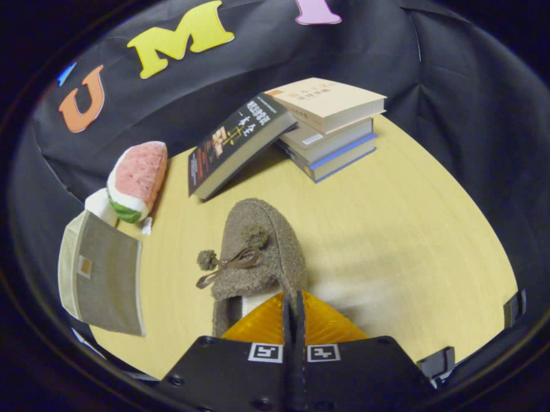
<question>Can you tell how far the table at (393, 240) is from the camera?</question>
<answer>Approx. 23.4 cm.</answer>
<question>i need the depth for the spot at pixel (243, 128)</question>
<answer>Approx. 34.9 cm.</answer>
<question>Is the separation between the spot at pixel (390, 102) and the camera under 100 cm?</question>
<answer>Yes.</answer>
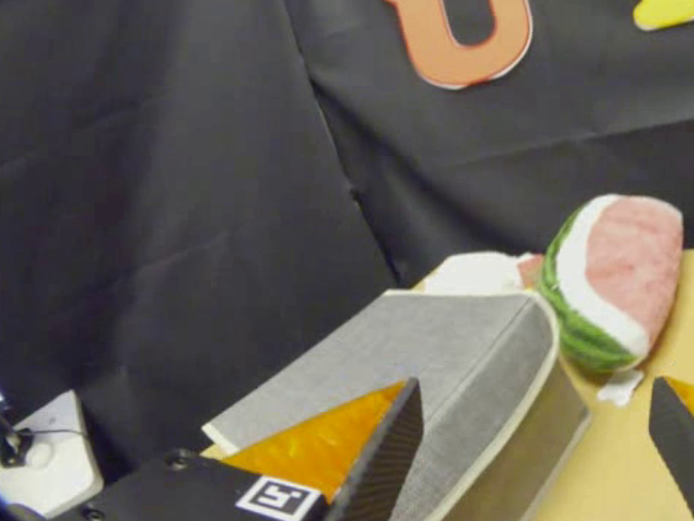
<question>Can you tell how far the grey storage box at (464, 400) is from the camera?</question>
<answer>Approx. 29.7 cm.</answer>
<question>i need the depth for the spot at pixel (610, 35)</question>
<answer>Approx. 56.8 cm.</answer>
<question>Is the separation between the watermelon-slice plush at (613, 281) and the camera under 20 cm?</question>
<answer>No.</answer>
